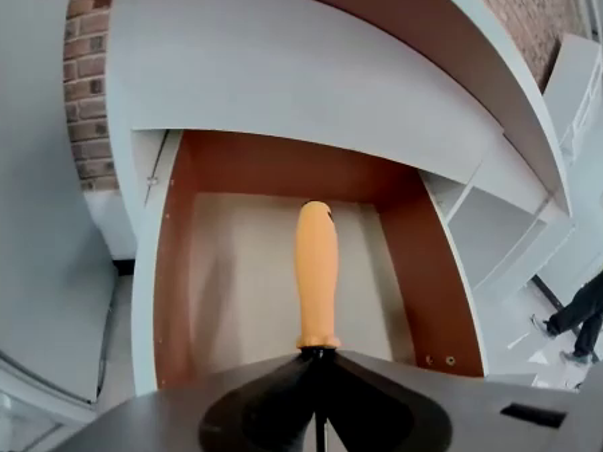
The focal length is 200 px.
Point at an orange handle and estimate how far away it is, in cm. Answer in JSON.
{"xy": [316, 248], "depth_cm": 11.4}
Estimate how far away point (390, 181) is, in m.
0.283
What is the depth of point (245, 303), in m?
0.212
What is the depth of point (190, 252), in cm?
21.0
